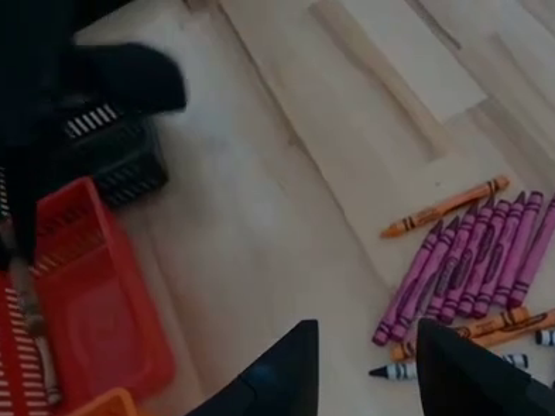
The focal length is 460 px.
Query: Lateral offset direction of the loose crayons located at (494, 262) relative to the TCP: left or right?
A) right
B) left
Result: A
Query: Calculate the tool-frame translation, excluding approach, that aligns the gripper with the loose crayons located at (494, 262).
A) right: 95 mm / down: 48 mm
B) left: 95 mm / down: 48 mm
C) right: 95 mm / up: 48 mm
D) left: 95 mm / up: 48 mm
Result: A
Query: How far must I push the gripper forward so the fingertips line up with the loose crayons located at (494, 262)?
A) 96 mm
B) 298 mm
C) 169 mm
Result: C
